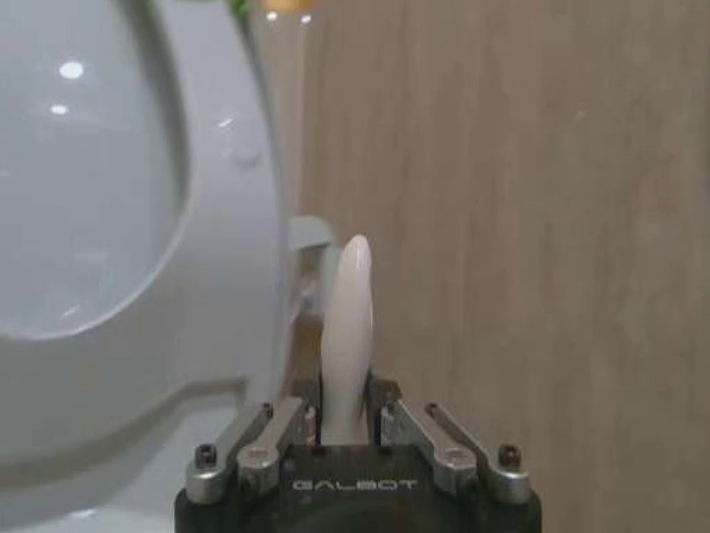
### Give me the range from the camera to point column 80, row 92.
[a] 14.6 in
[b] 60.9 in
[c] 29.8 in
[a]

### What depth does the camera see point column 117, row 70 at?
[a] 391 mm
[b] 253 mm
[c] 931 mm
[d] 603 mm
[a]

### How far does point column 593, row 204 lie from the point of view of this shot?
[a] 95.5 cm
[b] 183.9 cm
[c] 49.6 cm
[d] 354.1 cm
[c]

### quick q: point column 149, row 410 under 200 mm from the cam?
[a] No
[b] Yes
[a]

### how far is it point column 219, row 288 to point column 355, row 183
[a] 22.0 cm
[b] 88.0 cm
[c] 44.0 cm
[c]

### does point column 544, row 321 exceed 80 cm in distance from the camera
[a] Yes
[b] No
[b]

